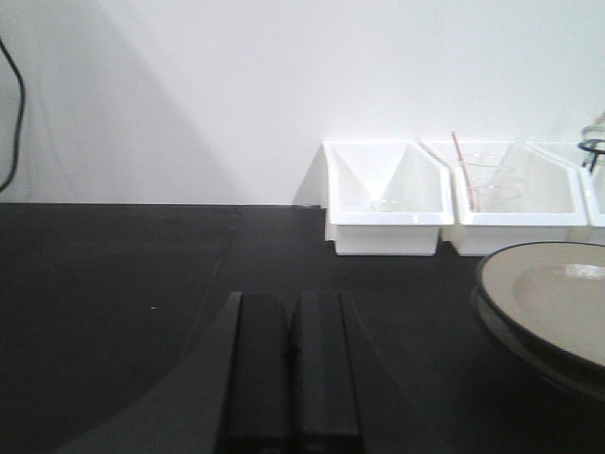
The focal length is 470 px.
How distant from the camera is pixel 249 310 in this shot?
4.19 inches

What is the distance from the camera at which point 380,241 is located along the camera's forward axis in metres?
0.61

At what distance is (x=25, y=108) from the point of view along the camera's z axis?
78.4 centimetres

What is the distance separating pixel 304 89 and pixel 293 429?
2.377 feet

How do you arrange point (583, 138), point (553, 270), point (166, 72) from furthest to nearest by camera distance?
point (166, 72)
point (583, 138)
point (553, 270)

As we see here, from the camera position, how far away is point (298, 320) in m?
0.10

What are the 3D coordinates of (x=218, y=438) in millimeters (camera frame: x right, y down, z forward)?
(-10, 32, 65)

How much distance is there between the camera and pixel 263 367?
3.49 inches

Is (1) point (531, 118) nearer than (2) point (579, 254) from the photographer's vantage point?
No

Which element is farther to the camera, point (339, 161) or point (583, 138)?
point (339, 161)

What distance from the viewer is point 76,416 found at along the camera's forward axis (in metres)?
0.36

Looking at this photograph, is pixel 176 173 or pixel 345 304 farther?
pixel 176 173

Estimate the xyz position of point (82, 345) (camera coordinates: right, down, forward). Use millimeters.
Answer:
(-196, 131, 446)

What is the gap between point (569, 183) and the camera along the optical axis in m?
0.60

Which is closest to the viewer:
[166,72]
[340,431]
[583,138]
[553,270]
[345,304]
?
[340,431]

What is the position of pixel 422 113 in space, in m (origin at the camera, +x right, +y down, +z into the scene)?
(0.217, -0.153, 0.770)

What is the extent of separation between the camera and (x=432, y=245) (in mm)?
613

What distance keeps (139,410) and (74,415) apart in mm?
350

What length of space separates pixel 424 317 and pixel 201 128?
48.6 cm

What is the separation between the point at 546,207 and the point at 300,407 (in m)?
0.66

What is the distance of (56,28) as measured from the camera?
29.30 inches

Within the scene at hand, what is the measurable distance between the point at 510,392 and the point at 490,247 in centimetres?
26.5

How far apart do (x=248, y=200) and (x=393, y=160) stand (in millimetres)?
261
